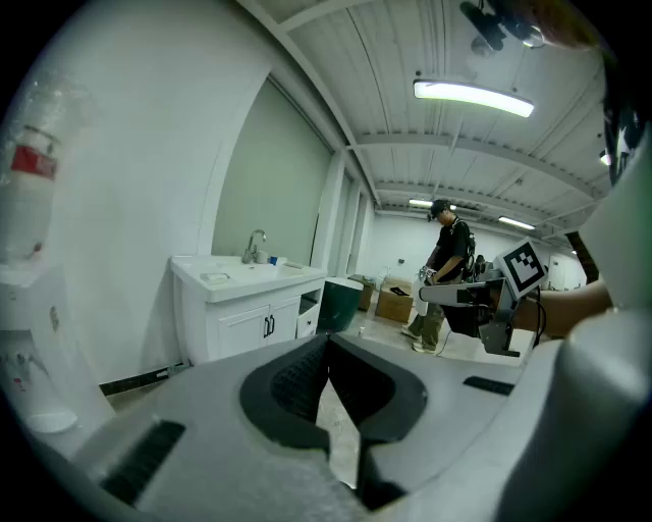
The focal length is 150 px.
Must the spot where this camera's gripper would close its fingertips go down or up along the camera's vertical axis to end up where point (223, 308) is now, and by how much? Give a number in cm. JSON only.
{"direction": "down", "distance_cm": 13.8}

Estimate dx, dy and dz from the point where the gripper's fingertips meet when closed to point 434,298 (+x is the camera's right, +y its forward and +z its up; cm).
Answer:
(14.4, 7.7, -0.1)

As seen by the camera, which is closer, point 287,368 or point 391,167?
point 287,368

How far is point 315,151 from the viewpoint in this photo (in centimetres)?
191.3

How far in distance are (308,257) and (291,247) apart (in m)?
0.434

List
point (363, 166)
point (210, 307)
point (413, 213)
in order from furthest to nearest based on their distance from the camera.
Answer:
point (413, 213), point (363, 166), point (210, 307)

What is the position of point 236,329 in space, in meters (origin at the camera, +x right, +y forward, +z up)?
(-0.396, 0.590, -0.313)

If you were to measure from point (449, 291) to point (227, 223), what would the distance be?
4.344 ft

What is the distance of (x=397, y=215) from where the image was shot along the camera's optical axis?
171.32 inches

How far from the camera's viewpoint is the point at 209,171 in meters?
0.728

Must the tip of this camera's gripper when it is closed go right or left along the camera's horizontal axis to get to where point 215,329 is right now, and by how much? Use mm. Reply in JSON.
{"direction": "left", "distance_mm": 439}

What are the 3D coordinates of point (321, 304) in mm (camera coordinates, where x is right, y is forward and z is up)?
(-57, 1714, -516)

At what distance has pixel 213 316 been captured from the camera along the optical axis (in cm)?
48.1

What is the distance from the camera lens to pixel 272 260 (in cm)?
128.4

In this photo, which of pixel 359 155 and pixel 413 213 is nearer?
pixel 359 155

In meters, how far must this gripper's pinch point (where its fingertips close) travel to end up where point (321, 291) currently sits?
1.233

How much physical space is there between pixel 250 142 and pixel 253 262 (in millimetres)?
1028

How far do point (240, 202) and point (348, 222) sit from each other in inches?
94.18

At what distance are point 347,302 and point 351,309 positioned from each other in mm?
136

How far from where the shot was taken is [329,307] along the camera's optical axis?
1.709m

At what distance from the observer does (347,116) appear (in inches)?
71.27

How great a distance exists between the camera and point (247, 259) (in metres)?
1.068

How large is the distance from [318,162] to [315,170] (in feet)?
0.549

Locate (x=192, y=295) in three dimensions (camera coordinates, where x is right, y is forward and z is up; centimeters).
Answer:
(-54.9, 50.3, -14.7)

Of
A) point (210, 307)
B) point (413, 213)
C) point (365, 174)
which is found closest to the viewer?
point (210, 307)

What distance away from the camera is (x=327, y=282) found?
165.1 cm

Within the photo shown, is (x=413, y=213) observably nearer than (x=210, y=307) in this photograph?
No
